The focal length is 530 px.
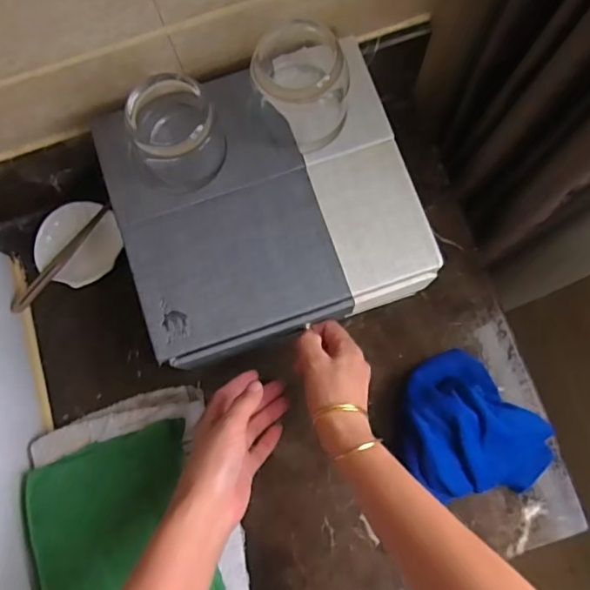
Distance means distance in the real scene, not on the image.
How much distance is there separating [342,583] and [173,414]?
24.4 centimetres

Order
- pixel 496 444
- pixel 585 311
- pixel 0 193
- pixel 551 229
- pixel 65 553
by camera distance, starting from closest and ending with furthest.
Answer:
pixel 65 553 → pixel 496 444 → pixel 0 193 → pixel 551 229 → pixel 585 311

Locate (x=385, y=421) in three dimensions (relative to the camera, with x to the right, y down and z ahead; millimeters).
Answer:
(95, 133, 552)

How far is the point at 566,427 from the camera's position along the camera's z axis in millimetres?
1012

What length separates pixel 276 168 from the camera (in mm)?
462

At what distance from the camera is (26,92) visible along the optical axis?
449 millimetres

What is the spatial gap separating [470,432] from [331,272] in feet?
0.682

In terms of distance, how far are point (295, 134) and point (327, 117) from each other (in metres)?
0.032

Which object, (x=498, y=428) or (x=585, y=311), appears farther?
(x=585, y=311)

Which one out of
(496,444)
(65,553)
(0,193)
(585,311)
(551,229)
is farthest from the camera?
(585,311)

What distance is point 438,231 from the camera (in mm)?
588

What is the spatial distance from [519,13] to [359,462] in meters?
0.433

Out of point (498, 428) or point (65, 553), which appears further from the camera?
point (498, 428)

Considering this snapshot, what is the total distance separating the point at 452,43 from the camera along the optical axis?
0.544 metres

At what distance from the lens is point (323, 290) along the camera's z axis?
1.453 feet

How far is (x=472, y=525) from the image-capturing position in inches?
20.95

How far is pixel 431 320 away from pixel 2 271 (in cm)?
47.1

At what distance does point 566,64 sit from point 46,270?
547 mm

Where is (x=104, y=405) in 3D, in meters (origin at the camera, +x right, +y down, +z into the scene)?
(-0.208, 0.121, 0.577)

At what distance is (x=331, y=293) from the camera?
443mm

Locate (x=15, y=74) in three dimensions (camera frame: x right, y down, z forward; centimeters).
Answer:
(-22.5, -17.7, 42.4)

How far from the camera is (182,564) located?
0.331 meters

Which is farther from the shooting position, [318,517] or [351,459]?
[318,517]
